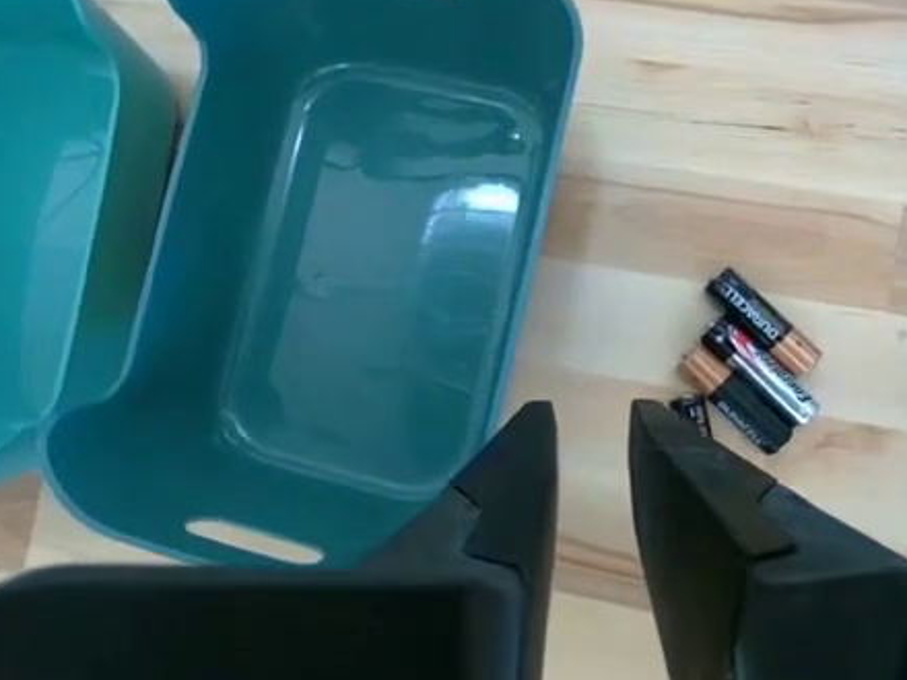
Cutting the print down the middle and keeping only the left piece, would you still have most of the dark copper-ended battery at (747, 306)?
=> no
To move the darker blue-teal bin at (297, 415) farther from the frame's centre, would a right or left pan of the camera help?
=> right
